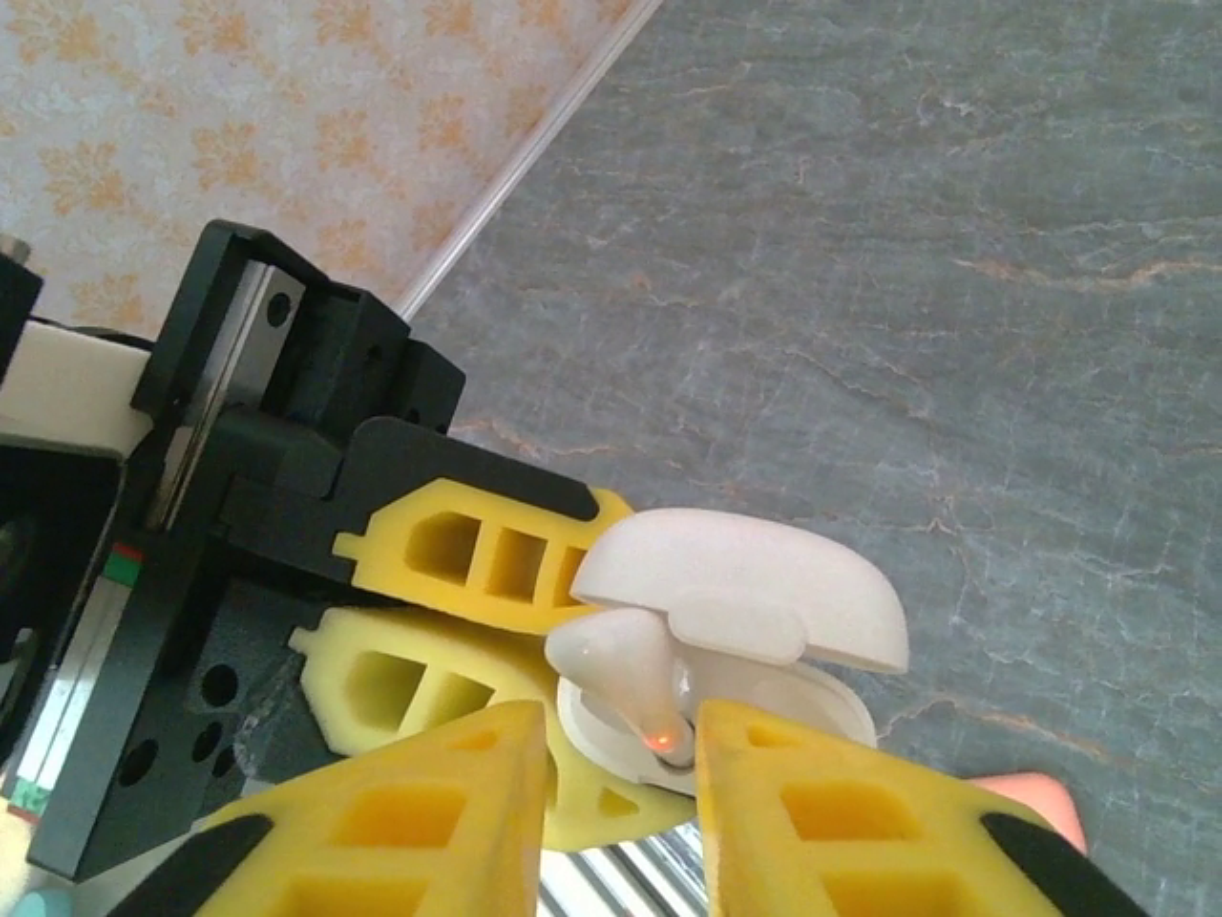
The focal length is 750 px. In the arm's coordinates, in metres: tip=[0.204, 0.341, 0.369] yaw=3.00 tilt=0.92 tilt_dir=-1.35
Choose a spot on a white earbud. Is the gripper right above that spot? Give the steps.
White earbud: pixel (627, 671)
Going straight down, the gripper lands at: (630, 733)
Gap right in the image ≈ 0.002 m
Gap up in the image ≈ 0.007 m
Image right, in the arm's axes = (cos(yaw), sin(yaw)) = (cos(3.00), sin(3.00)) = (-0.990, 0.141)
Image up, in the arm's axes = (-sin(yaw), cos(yaw)) = (-0.141, -0.990)
Move = gap right × image right + gap up × image up = 0.002 × (-0.990, 0.141) + 0.007 × (-0.141, -0.990) = (-0.003, -0.007) m
New position = tip + move = (0.204, 0.341) + (-0.003, -0.007) = (0.201, 0.334) m
Length of the move = √((-0.003)² + (-0.007)²) = 0.008 m
Lined up (within 0.02 m)? 0.008 < 0.02, so yes
